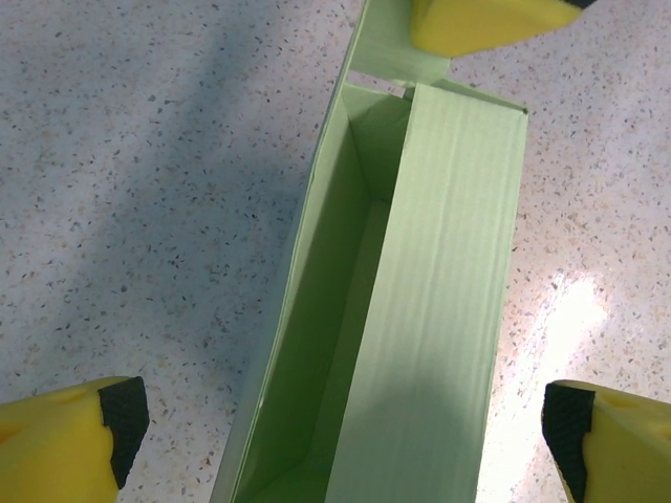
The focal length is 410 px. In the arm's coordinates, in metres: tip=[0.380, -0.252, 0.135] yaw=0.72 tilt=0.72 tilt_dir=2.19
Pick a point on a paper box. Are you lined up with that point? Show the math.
Paper box: pixel (362, 409)
Spot straight below the gripper: (336, 394)
Offset right in the image ≈ 0.007 m
Offset up in the image ≈ -0.005 m
Image right, in the arm's axes = (cos(yaw), sin(yaw)) = (cos(0.72), sin(0.72)) = (0.752, 0.659)
Image up, in the arm's axes = (-sin(yaw), cos(yaw)) = (-0.659, 0.752)
Move = offset right · image right + offset up · image up = 0.007 · (0.752, 0.659) + (-0.005) · (-0.659, 0.752) = (0.009, 0.001) m
New position = tip + move = (0.380, -0.252) + (0.009, 0.001) = (0.389, -0.251) m
Length of the move = √(0.009² + 0.001²) = 0.009 m
Lined up (within 0.02 m)? 0.009 < 0.02, so yes
